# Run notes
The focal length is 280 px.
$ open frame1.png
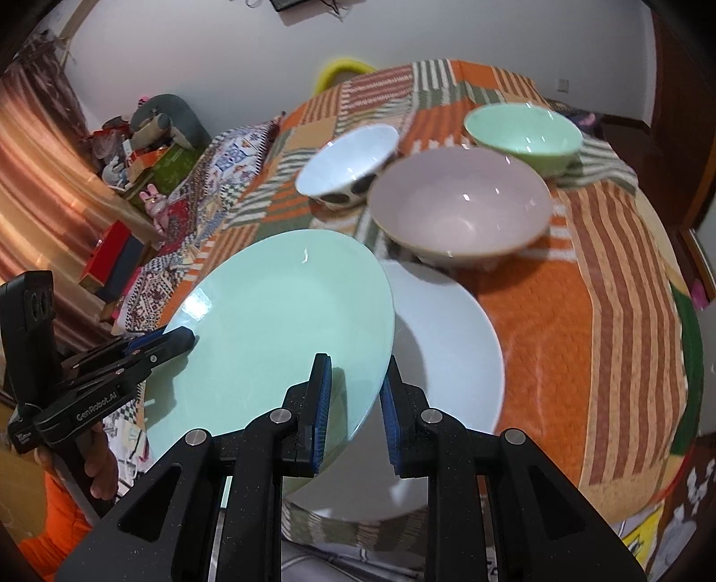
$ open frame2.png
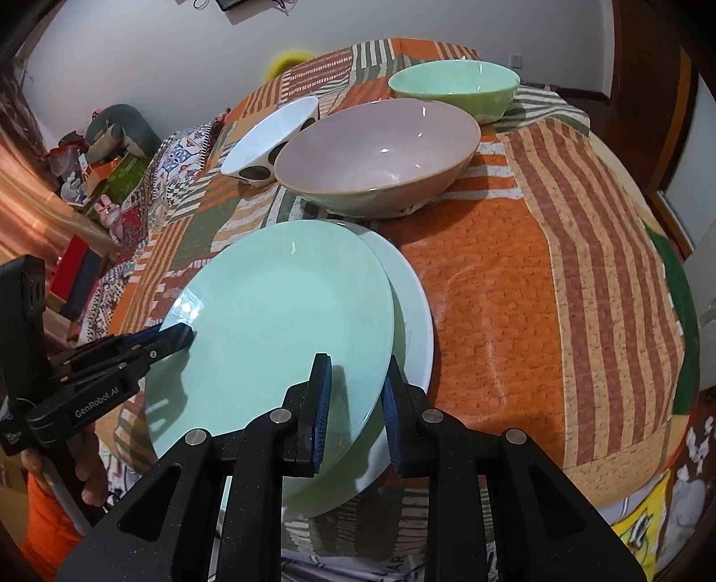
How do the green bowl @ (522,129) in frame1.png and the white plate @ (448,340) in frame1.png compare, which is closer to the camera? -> The white plate
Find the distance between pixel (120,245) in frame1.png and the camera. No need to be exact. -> 79 cm
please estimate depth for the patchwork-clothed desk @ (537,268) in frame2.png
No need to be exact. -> 14 cm
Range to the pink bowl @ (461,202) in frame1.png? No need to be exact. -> 25 cm
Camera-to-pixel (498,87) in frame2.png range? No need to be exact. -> 20 cm
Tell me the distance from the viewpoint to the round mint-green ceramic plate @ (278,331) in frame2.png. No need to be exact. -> 16 cm
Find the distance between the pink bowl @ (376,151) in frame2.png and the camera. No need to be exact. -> 23 cm
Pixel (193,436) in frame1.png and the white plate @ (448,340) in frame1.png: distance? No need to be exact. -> 16 cm
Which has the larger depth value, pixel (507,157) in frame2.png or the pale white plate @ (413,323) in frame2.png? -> Pixel (507,157) in frame2.png
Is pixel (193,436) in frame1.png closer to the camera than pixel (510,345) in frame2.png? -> Yep
